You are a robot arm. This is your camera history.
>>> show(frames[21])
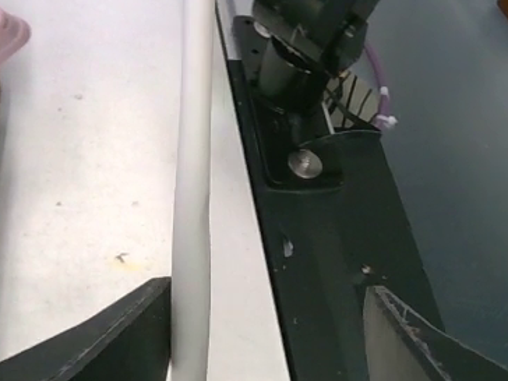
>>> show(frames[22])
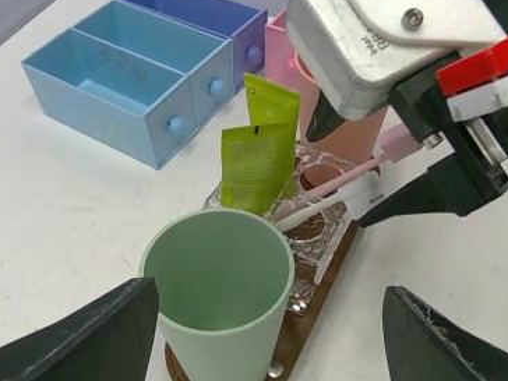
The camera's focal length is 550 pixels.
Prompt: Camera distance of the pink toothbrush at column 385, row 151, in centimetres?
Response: about 38.7cm

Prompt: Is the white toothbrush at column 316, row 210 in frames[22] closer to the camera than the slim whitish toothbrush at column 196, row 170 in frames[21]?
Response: no

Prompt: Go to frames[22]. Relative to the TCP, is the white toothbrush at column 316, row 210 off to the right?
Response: yes

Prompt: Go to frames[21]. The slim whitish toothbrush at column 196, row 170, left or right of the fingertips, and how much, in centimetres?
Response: left: 1.3cm

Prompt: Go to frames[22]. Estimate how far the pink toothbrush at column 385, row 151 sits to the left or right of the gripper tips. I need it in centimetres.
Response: right: 7.2cm

